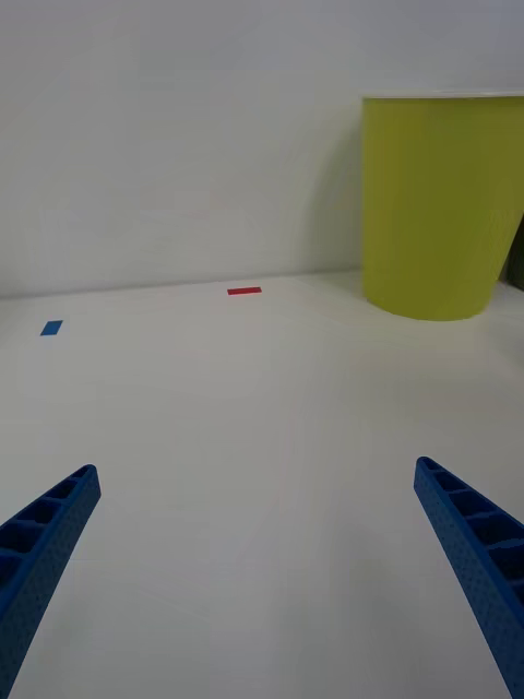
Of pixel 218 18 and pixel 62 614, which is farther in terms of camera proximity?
pixel 218 18

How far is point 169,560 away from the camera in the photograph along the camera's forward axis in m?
0.24

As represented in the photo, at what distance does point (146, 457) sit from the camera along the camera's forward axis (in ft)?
1.04

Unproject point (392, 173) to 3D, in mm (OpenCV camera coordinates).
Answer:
(136, -185, 441)

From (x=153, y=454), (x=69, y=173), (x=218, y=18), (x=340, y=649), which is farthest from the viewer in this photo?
(x=69, y=173)

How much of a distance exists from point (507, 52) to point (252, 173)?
33.6 cm

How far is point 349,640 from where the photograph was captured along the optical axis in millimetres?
197

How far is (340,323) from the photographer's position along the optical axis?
501 mm

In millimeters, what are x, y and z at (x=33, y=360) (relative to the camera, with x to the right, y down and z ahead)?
(-235, 10, 442)

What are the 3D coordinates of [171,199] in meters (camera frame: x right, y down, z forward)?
(-0.114, -0.196, 0.551)

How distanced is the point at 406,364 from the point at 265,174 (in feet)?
1.00

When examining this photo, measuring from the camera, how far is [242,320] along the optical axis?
51.3cm

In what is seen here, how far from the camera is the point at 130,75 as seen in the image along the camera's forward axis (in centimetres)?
47.2

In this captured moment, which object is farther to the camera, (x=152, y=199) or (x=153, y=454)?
(x=152, y=199)

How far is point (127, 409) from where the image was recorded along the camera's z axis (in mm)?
369

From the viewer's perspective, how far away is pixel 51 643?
0.20m

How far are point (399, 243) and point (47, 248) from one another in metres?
0.44

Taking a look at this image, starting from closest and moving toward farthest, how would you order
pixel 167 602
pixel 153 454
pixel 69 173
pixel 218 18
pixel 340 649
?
pixel 340 649 < pixel 167 602 < pixel 153 454 < pixel 218 18 < pixel 69 173

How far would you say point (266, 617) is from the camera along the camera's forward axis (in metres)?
0.21

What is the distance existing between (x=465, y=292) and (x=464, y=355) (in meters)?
0.09

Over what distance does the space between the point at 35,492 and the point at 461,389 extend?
1.157 ft

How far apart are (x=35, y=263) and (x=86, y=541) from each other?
440 mm
